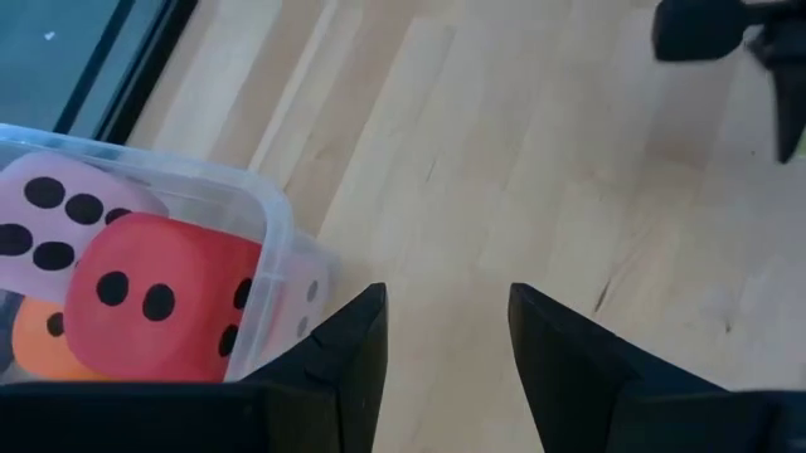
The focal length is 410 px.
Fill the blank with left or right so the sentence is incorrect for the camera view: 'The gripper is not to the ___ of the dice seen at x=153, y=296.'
right

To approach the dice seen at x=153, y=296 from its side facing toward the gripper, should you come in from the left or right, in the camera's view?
right

